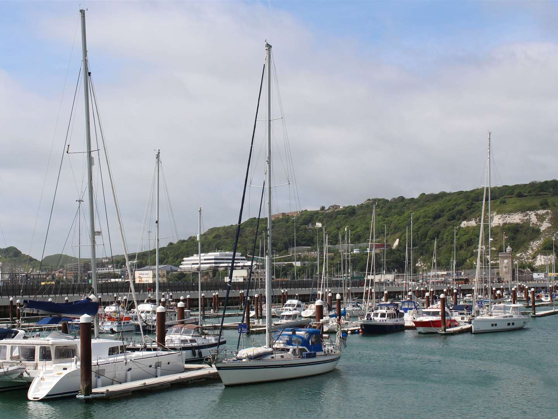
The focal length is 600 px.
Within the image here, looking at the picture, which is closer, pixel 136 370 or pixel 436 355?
pixel 136 370

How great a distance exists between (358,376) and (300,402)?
7288 millimetres

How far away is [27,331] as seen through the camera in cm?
4015

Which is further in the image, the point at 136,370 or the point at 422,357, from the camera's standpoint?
the point at 422,357

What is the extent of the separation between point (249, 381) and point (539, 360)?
73.4 feet

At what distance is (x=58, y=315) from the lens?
106ft

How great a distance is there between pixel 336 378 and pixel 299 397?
5.04m

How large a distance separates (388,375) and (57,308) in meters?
18.8

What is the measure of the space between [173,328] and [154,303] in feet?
107

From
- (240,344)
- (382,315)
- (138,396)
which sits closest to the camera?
(138,396)

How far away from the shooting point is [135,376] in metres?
30.1

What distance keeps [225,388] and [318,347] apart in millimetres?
6169

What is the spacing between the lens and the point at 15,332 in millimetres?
35720

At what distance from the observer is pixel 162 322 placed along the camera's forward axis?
34224 mm

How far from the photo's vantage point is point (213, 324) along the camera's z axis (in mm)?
60599

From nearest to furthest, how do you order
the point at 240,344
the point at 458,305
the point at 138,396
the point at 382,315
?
the point at 138,396, the point at 240,344, the point at 382,315, the point at 458,305

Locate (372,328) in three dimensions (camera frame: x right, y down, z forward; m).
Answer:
(8.90, 11.34, 57.07)

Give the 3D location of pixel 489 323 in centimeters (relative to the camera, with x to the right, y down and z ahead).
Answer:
(1984, 1074, 5667)

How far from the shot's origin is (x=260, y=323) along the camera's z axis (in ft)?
208

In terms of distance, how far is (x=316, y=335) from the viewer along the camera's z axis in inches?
1301

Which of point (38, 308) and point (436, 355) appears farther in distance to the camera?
point (436, 355)

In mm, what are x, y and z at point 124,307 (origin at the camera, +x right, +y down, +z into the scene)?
(-19446, 12344, 75236)

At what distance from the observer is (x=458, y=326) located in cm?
6026
